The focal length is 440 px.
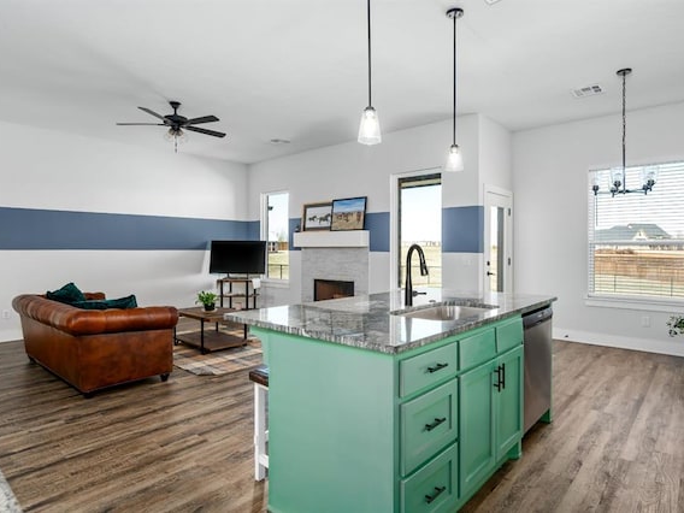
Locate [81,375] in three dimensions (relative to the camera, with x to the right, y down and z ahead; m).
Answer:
(-2.14, 0.98, 3.70)

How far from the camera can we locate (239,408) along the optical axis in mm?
3508

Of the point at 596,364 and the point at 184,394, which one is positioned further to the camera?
the point at 596,364

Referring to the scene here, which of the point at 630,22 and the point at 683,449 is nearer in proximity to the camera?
the point at 683,449

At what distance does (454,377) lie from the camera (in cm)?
199

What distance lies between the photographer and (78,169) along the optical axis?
665cm

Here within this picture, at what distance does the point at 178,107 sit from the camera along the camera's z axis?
5238 millimetres

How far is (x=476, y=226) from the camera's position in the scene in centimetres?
536

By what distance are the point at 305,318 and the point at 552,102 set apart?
4.31 meters

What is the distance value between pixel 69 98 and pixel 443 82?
4099mm

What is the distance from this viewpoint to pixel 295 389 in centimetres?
199

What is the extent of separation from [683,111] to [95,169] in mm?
7832

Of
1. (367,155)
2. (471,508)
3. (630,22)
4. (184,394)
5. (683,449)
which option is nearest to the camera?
(471,508)

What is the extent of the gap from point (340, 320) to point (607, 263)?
4747 millimetres

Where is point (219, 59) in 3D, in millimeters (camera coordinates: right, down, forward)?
(-1082, -1749, 3949)

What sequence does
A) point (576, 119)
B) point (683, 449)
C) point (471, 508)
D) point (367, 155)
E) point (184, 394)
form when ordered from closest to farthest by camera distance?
point (471, 508) < point (683, 449) < point (184, 394) < point (576, 119) < point (367, 155)

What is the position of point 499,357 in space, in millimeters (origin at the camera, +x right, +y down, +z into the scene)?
(856, 547, 2359)

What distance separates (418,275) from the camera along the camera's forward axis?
6288 mm

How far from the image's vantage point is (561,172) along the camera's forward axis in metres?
5.71

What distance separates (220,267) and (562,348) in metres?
5.45

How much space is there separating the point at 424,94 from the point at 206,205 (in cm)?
486

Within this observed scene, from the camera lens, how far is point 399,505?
65.3 inches

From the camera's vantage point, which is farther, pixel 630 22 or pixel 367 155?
pixel 367 155
